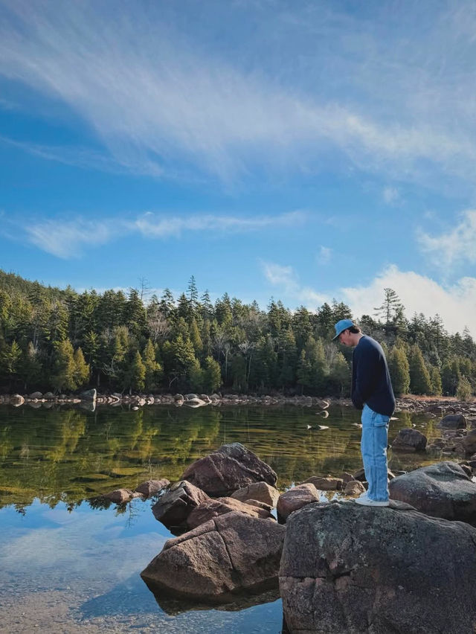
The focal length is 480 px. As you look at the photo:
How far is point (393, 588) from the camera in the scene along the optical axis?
19.9 feet

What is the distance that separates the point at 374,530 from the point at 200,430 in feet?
88.1

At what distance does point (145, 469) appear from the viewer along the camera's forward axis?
18.0 meters

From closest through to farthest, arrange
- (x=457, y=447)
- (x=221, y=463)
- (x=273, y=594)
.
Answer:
(x=273, y=594) → (x=221, y=463) → (x=457, y=447)

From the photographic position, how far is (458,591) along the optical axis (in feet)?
19.8

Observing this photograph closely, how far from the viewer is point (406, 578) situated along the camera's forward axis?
6.09 m

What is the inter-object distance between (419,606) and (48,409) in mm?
47913

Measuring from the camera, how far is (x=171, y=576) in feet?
26.2

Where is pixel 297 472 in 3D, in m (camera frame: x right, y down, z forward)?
(2.26, 5.86, 18.03)

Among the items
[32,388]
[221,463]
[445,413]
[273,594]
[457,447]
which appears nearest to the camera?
[273,594]

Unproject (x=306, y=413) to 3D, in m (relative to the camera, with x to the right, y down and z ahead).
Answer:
(7.58, 10.62, 52.56)

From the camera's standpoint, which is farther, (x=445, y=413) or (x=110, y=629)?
(x=445, y=413)

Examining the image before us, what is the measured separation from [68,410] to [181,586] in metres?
43.6

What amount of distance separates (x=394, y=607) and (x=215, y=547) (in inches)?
133

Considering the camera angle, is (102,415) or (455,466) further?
(102,415)

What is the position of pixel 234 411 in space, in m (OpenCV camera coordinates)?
(-0.37, 10.48, 53.09)

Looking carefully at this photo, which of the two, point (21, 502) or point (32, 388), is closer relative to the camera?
point (21, 502)

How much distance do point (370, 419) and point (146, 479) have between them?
36.9 ft

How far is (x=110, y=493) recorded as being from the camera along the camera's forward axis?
13695mm

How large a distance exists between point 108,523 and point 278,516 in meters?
4.12

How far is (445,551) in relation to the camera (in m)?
6.32

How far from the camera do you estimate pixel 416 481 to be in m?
11.4

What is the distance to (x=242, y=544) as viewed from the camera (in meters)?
8.52
